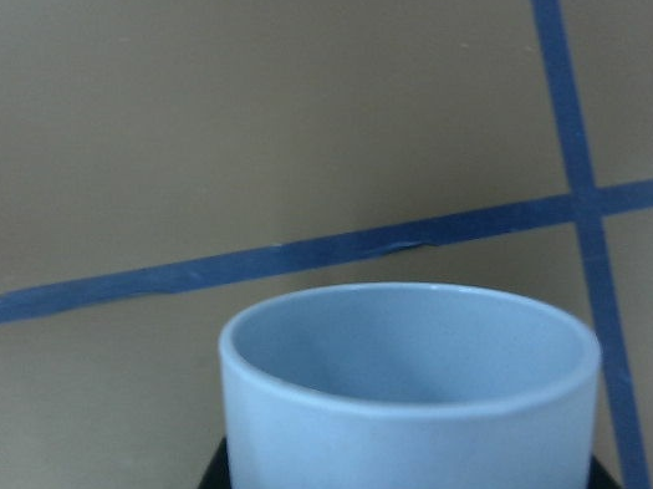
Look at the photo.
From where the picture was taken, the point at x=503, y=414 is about 4.5 inches away.
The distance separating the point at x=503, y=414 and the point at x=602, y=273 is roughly 4.1 inches.
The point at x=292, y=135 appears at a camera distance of 7.5 inches.
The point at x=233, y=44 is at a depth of 7.4 inches.
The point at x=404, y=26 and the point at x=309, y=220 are 2.8 inches apart.
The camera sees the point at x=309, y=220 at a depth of 7.5 inches.
